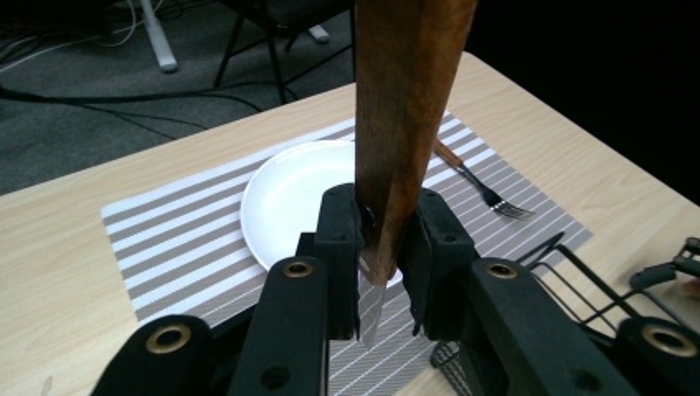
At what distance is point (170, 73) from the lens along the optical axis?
5.193 feet

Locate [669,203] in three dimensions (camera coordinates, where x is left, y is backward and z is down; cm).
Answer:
(-40.4, -45.0, 0.7)

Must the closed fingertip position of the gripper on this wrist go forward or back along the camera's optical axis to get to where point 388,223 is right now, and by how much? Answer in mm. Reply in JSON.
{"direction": "back", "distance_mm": 24}

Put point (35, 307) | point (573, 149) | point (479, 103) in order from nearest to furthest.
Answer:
point (35, 307) < point (573, 149) < point (479, 103)

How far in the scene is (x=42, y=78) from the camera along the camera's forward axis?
1.493 metres

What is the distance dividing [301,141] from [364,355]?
0.271 metres

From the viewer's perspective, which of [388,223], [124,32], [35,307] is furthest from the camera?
[124,32]

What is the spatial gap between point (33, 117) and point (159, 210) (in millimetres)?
1425

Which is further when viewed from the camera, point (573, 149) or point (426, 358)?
point (573, 149)

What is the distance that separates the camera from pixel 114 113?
1.399 metres

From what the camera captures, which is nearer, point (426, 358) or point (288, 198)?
point (426, 358)

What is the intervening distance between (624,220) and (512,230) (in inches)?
5.87

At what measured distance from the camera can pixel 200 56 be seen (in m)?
1.677

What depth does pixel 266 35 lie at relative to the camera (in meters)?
1.139

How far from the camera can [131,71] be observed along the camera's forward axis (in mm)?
1568

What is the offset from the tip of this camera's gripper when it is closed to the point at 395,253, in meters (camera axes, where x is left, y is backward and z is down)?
(-0.003, 0.012, 0.008)

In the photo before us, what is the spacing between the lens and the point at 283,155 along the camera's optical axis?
1.369ft

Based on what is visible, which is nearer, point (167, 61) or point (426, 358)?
point (426, 358)

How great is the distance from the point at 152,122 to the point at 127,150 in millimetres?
161

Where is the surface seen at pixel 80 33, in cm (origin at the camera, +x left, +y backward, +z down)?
(129.2, -169.9, -78.7)

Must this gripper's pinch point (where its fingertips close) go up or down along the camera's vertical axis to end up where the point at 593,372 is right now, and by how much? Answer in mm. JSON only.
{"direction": "down", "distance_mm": 16}

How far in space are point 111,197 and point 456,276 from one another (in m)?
0.412

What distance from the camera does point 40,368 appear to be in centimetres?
27.7

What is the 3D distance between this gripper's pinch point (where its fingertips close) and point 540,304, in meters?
0.058

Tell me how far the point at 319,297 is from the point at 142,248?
0.347m

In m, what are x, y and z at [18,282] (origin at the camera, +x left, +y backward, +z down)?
(0.295, -0.317, 0.075)

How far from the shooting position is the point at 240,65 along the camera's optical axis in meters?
1.643
